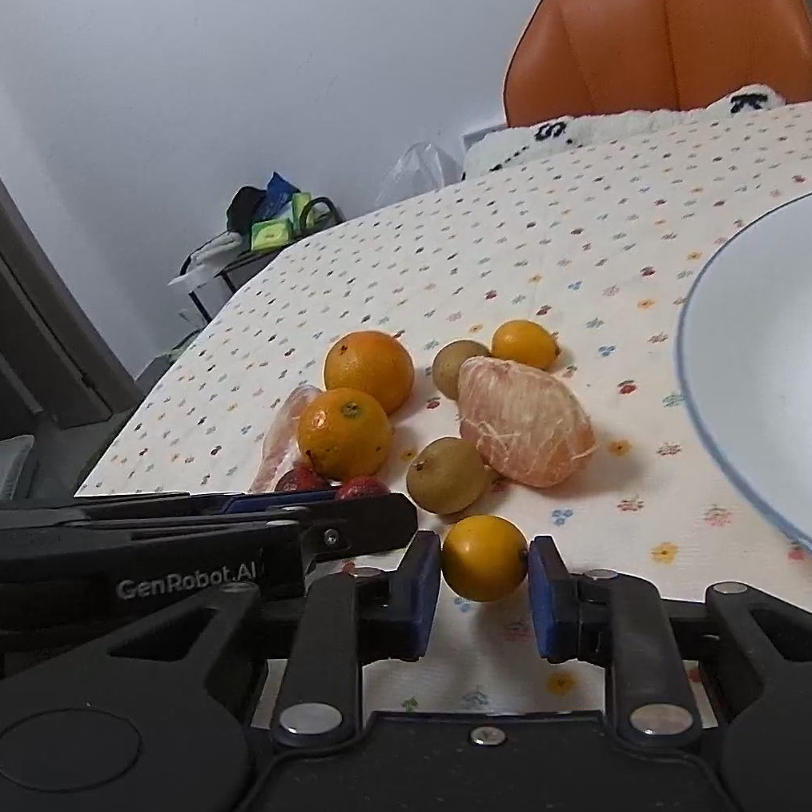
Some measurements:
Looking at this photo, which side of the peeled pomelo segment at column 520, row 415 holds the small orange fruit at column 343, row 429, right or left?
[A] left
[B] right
[A] left
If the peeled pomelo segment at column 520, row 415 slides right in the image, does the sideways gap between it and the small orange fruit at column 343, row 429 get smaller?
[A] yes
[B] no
[B] no
